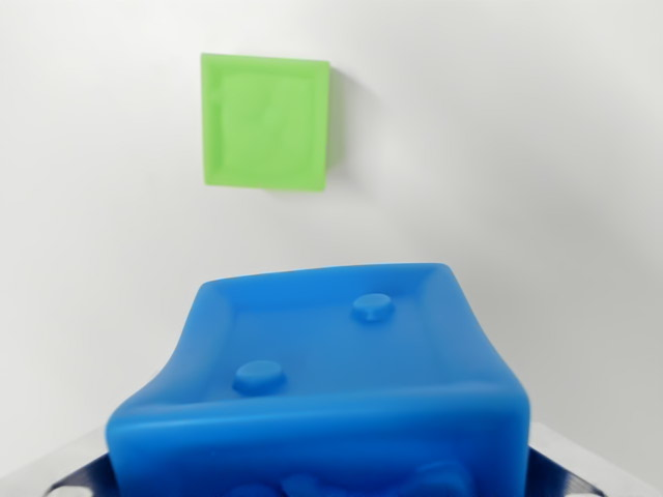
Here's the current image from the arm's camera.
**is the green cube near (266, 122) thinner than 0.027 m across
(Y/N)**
N

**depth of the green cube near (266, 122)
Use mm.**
About 229 mm

